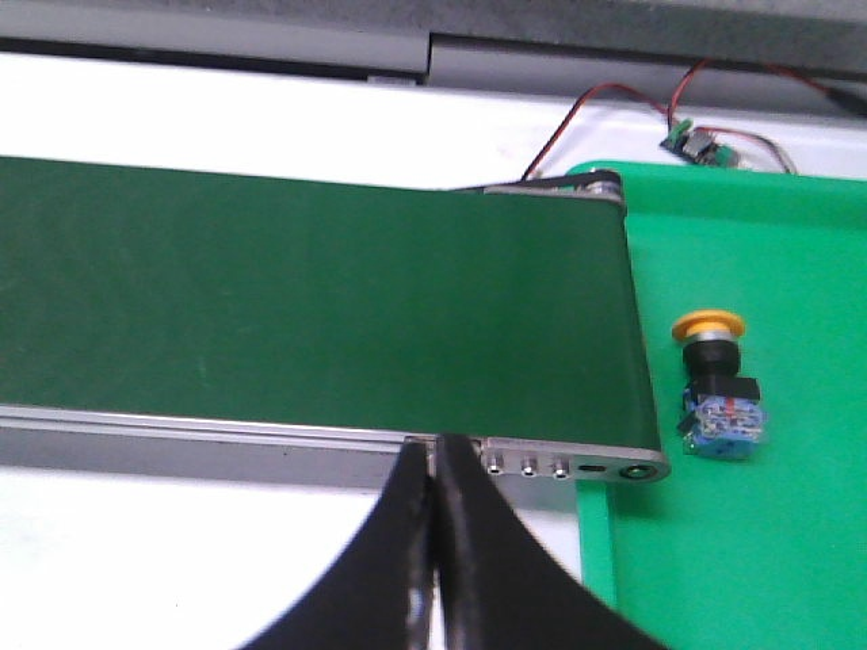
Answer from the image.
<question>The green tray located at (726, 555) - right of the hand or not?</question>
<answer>Yes</answer>
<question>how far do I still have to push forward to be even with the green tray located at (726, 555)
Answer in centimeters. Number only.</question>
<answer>15.9</answer>
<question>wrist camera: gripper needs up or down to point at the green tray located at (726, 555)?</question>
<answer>down</answer>
